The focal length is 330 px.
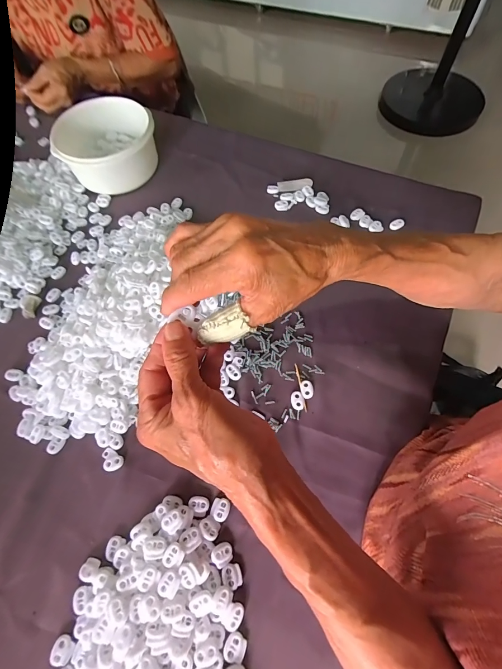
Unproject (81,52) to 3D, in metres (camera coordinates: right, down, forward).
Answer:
(-0.338, -0.565, 0.649)

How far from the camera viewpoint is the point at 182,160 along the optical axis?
0.586 metres

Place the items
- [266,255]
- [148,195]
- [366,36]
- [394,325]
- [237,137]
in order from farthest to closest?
[366,36], [237,137], [148,195], [394,325], [266,255]

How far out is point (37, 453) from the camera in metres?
0.380

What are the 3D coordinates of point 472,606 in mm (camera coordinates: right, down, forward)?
(147, 180, 215)

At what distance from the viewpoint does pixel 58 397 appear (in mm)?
379

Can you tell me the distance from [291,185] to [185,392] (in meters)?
0.462

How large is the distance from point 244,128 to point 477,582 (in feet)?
7.779

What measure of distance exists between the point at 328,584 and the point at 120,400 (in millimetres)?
288

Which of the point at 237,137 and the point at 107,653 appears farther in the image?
the point at 237,137

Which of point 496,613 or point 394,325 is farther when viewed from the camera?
point 394,325

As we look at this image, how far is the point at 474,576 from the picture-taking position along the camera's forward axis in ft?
0.751

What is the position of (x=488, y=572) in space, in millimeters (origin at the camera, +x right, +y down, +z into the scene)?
(163, 163, 223)

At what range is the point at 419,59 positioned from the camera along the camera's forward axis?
5.433 ft

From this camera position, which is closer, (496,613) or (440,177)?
(496,613)

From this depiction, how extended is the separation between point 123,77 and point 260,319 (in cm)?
74.2

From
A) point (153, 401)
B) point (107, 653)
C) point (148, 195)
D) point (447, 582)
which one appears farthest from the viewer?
point (148, 195)

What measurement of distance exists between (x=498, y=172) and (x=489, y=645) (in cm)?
176.3

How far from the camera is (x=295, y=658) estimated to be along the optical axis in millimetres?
302

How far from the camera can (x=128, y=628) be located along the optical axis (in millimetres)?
297

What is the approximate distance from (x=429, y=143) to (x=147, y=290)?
4.890 feet

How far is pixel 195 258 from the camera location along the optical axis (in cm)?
20.0

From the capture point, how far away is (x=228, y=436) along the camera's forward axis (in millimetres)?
188
